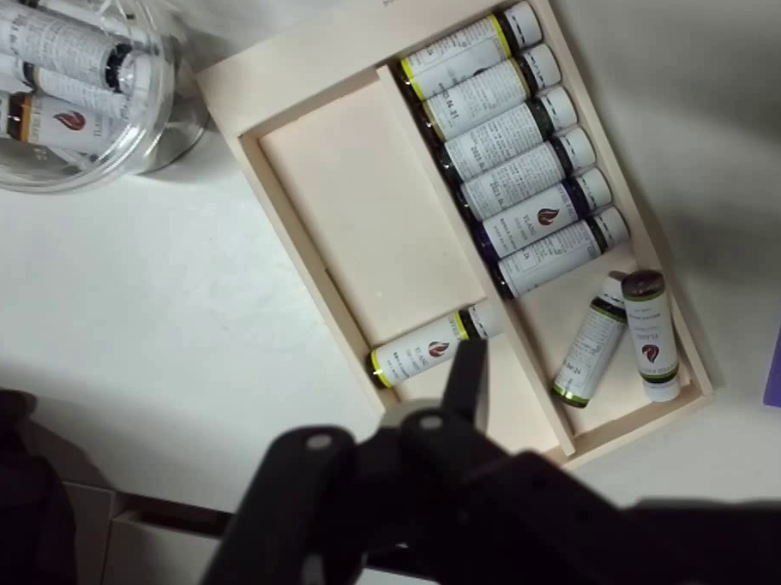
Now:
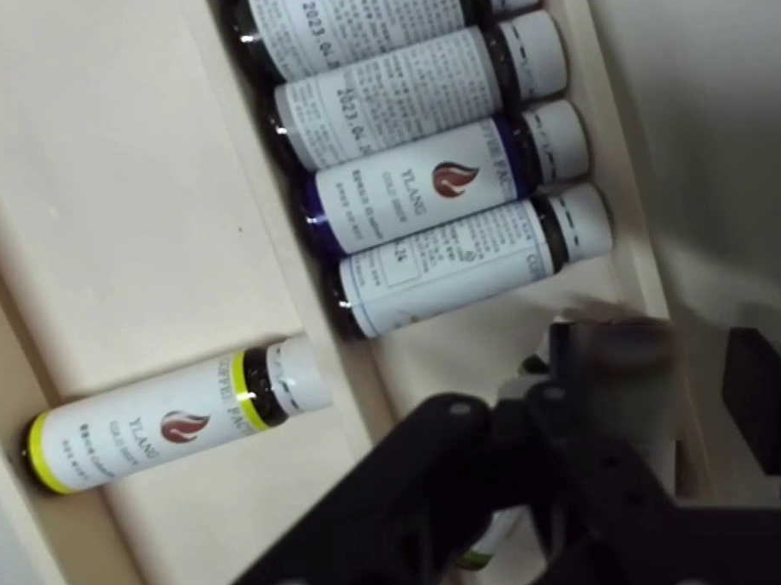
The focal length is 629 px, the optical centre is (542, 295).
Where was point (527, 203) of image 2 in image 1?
[583, 221]
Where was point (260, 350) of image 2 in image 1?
[465, 310]
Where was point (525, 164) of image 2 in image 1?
[580, 203]
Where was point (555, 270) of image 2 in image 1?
[601, 252]
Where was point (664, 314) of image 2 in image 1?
[659, 267]
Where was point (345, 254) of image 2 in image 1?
[500, 258]
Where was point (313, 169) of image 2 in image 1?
[480, 220]
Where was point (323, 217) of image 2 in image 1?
[489, 242]
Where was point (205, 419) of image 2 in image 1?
[447, 344]
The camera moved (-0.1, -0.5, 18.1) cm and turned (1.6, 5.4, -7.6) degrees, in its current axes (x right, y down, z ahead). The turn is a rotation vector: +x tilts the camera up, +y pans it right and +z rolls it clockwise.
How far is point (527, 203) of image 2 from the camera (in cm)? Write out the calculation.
Match in image 1: (583, 221)
Lens distortion: small
Without the rotation = (583, 221) rotated by (-1.6, -5.4, 7.6) degrees = (532, 241)
Shift in y = 241 - 203 = 38 px
Pixels from centre = 241 - 295 = -54 px
Depth = (focal length * move down - pixels from centre * move ahead) / shift = (629 * (-0.5) - (-54) * 18.1) / 38 = (-314.5 - (-977.4)) / 38 = 662.9 / 38 = 17.4 cm
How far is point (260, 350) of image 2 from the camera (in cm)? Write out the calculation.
Match in image 1: (465, 310)
Lens distortion: small
Without the rotation = (465, 310) rotated by (-1.6, -5.4, 7.6) degrees = (402, 313)
Shift in x = 402 - 260 = 142 px
Pixels from centre = 402 - 542 = -140 px
Depth = (focal length * move right - pixels from centre * move ahead) / shift = (629 * (-0.1) - (-140) * 18.1) / 142 = (-62.9 - (-2534)) / 142 = 2471.1 / 142 = 17.4 cm
